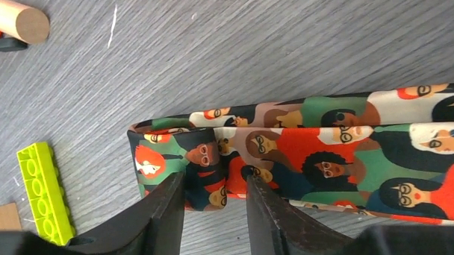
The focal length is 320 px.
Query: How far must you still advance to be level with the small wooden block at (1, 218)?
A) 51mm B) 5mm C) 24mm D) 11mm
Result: A
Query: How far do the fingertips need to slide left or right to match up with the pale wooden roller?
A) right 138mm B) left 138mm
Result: B
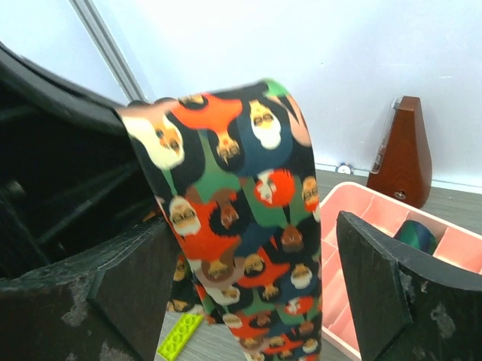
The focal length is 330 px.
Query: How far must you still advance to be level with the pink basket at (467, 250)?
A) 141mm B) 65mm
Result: A
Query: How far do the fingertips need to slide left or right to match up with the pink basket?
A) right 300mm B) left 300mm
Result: A
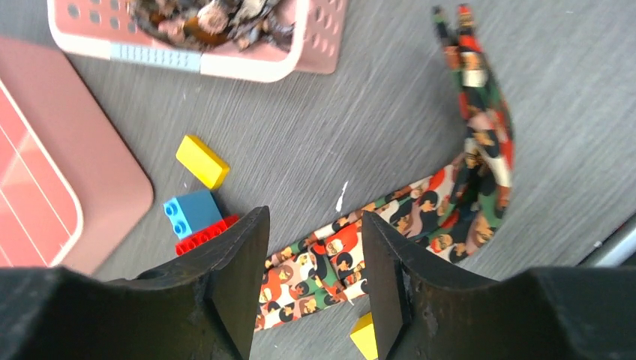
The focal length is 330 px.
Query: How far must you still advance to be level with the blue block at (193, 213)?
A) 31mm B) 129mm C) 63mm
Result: C
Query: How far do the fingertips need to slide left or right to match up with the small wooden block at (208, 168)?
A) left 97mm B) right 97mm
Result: A
